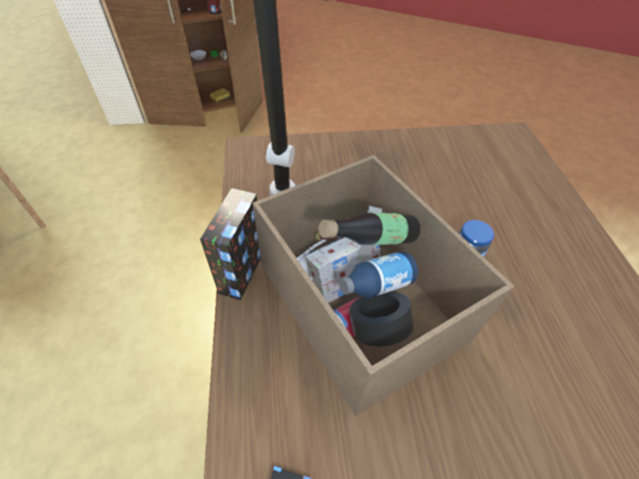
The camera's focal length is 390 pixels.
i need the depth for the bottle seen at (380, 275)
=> 734 millimetres
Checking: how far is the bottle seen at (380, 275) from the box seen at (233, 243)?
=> 289 millimetres
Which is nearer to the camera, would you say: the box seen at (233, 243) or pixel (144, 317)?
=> The box seen at (233, 243)
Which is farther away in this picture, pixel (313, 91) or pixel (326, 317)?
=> Pixel (313, 91)
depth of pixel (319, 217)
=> 927 millimetres
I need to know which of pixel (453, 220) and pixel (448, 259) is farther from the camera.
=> Pixel (453, 220)
